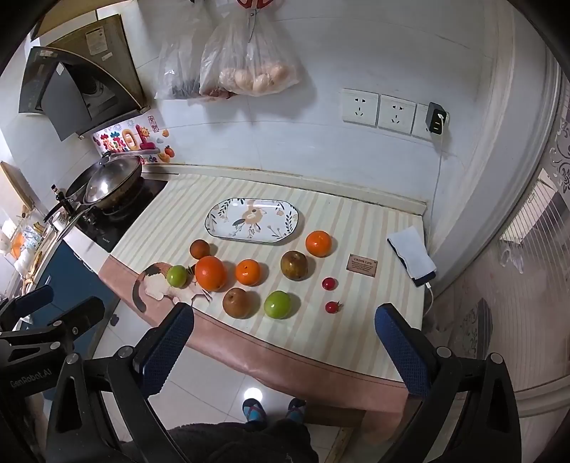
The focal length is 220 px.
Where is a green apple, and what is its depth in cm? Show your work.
Pixel: (278, 302)
Endpoints: (277, 290), (277, 318)
Apparent size = 318 - 290 = 28 px
True size ≈ 6.0 cm
Distance from the camera = focal length · true size / apparent size = 220 · 6.0 / 28 = 47.1 cm
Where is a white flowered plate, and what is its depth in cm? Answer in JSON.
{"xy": [258, 220], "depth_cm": 64.7}
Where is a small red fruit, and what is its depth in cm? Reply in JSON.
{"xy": [329, 283], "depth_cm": 49.1}
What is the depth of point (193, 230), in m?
0.664
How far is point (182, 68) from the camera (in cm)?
37.5
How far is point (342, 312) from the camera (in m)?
0.463
